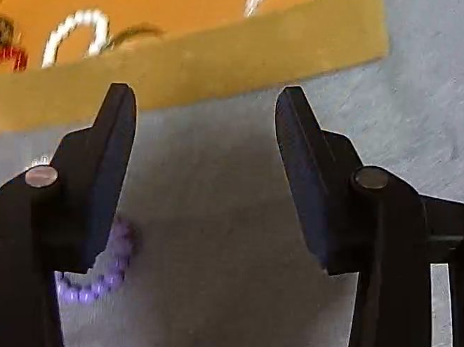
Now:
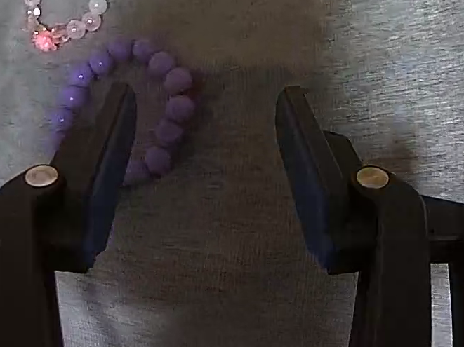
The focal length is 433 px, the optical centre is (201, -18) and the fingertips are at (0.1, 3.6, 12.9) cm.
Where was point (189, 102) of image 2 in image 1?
[129, 244]
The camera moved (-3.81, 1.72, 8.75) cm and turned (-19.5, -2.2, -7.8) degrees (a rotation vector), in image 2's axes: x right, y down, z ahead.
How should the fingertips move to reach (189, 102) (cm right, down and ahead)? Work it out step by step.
Match in image 1: (129, 244)
Lens distortion: too large to triangulate
Estimated depth ≈ 14.0 cm
Right of the camera = (x - centre x) · depth / focal length = (189 - 201) · 14.0 / 433 = -0.4 cm
Down from the camera = (y - centre y) · depth / focal length = (102 - (-18)) · 14.0 / 433 = 3.9 cm
Offset = (right, down, depth) - fingertips = (-0.4, 3.9, 14.0) - (0.1, 3.6, 12.9) = (-0.5, 0.3, 1.1) cm
Would closing now pinch that exact spot? maybe
